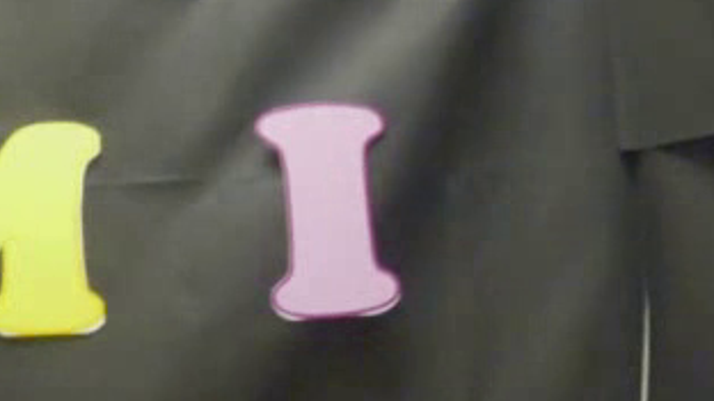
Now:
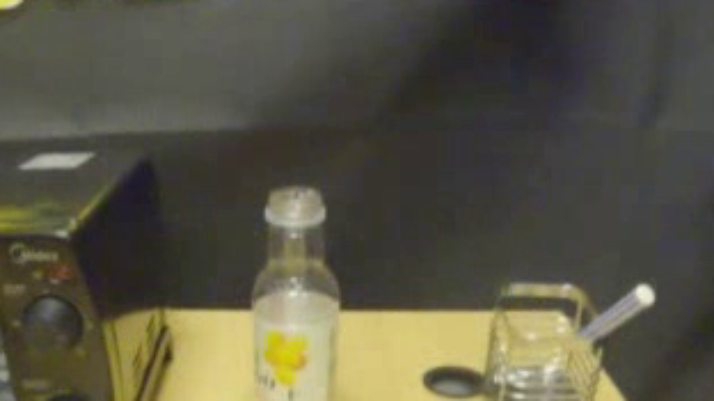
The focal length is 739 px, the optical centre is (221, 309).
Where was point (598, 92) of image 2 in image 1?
[416, 398]
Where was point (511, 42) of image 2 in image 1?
[342, 361]
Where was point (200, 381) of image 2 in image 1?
out of view
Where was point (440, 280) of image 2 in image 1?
out of view
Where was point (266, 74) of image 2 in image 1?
out of view
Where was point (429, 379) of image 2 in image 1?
out of view
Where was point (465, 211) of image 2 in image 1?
out of view
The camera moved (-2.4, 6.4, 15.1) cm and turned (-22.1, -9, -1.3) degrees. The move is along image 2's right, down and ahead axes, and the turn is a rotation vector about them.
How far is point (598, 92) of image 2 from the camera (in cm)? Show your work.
Match in image 1: (416, 398)
Lens distortion: too large to triangulate
Depth by eye ≈ 74.4 cm
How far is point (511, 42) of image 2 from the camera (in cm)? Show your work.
Match in image 1: (342, 361)
Lens distortion: too large to triangulate
Depth by eye ≈ 73.3 cm
